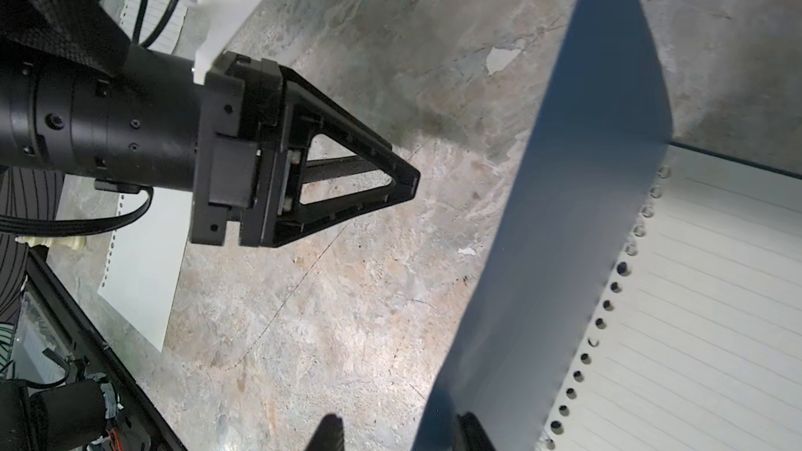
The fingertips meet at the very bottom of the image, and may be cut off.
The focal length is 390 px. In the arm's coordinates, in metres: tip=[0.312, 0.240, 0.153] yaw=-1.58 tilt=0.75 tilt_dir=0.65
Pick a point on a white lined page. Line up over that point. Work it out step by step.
White lined page: at (756, 350)
Where the gripper would land: (519, 335)
Error right in the image: about 0.103 m
Error up in the image: about 0.004 m
Image right, in the arm's axes = (cos(yaw), sin(yaw)) = (cos(-1.58), sin(-1.58)) = (-0.009, -1.000)
Image up, in the arm's axes = (-sin(yaw), cos(yaw)) = (1.000, -0.009)
Move = error right * image right + error up * image up = 0.103 * (-0.009, -1.000) + 0.004 * (1.000, -0.009) = (0.003, -0.103) m
Target = tip + move = (0.312, 0.240) + (0.003, -0.103) = (0.315, 0.137) m
Length of the move = sqrt(0.003^2 + (-0.103)^2) = 0.103 m
Lined up already (within 0.02 m)? 0.103 >= 0.02, so no
